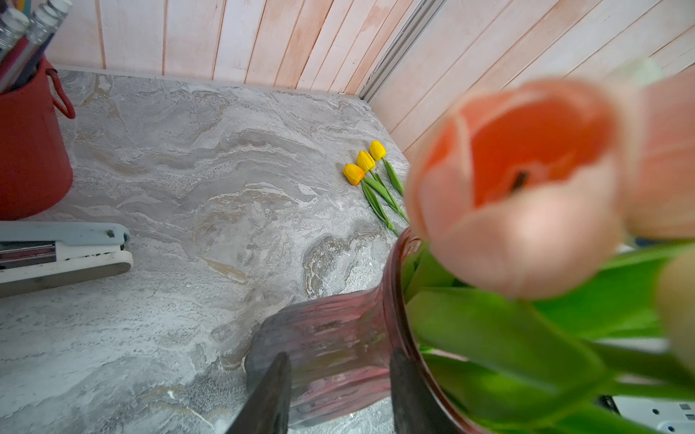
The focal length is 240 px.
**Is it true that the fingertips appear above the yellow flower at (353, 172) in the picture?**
No.

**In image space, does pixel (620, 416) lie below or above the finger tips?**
Below.

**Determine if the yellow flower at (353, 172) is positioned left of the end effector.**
No.

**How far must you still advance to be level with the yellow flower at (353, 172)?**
39 cm.

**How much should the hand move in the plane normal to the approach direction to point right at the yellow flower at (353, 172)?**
2 cm right; 4 cm down.

